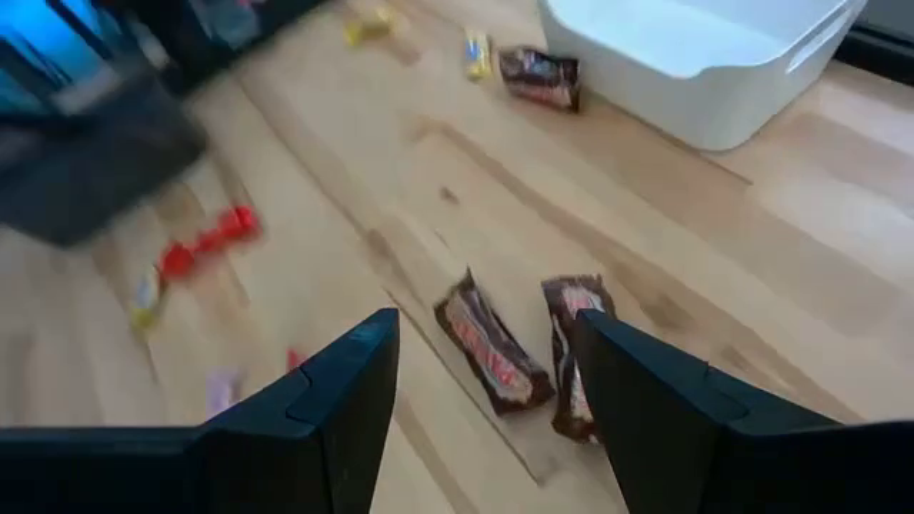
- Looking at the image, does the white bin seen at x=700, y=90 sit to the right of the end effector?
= Yes
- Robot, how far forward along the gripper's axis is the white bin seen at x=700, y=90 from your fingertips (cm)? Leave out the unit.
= 20.4
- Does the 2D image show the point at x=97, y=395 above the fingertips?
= No
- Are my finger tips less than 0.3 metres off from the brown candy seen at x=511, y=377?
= Yes
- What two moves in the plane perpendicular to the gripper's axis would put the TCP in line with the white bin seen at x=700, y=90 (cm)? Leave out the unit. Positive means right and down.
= 13.8, -5.4
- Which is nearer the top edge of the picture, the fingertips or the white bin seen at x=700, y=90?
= The white bin seen at x=700, y=90
